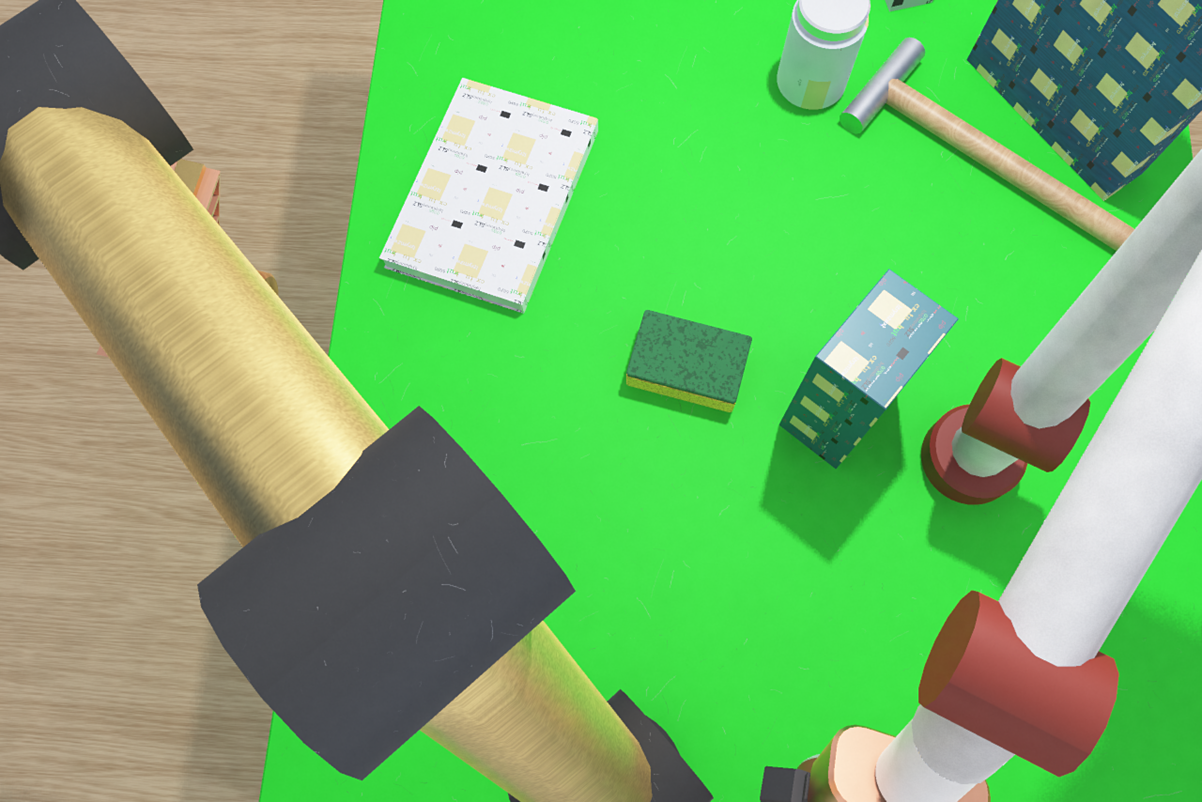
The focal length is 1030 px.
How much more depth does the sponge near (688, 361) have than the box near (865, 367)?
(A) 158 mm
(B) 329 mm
A

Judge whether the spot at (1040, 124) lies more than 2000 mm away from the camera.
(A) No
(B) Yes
A

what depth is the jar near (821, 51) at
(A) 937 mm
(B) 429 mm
A

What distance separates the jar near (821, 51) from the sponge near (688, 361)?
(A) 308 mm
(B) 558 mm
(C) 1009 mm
A

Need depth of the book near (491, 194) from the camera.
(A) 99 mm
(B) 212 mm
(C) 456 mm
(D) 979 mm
D

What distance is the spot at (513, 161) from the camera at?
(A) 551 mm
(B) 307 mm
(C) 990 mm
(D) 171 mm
C

